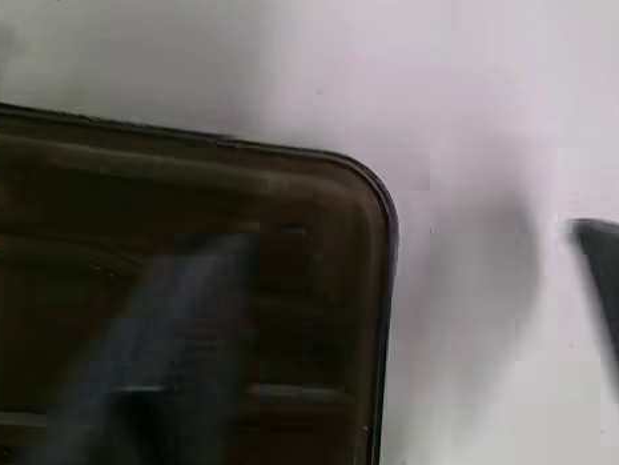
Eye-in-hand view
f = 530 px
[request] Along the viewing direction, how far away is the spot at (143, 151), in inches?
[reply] 4 inches
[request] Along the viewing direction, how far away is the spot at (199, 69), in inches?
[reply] 5 inches
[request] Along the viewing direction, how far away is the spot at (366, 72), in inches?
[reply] 5 inches
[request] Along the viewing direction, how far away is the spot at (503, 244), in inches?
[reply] 4 inches
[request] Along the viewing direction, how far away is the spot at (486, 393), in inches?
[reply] 4 inches
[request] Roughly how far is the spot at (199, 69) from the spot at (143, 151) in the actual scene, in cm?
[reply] 3 centimeters
